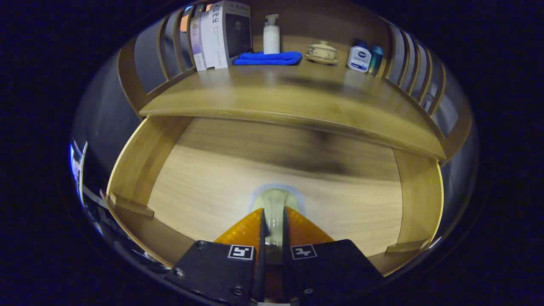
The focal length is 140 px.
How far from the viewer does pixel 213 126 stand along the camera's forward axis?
10.61 inches

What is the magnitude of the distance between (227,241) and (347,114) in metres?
0.159

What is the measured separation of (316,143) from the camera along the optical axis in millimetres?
233

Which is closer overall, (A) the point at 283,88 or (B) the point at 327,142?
(A) the point at 283,88

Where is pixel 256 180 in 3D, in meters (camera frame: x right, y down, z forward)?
(-0.029, 0.043, 0.197)

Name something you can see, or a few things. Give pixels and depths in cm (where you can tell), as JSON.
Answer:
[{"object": "drawer", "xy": [272, 178], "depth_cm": 19.9}, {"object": "blue cloth", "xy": [267, 58], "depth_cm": 21.3}, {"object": "tabletop", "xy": [289, 95], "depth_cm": 12.8}, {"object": "lidded bowl", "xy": [322, 52]}, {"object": "pump bottle", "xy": [271, 35]}]

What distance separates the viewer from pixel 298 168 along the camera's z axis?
0.674 ft

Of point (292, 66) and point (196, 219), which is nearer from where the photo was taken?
point (196, 219)

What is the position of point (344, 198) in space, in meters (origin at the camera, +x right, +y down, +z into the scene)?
(0.100, 0.073, 0.174)

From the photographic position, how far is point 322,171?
20.2 cm

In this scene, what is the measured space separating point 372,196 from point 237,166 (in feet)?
0.745

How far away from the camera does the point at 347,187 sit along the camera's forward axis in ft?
0.601

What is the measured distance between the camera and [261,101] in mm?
120

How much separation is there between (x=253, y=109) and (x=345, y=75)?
0.786 ft

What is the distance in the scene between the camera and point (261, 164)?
21.3cm

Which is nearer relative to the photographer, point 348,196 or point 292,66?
point 348,196

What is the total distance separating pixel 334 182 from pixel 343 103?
130mm

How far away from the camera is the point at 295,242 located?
0.076 meters
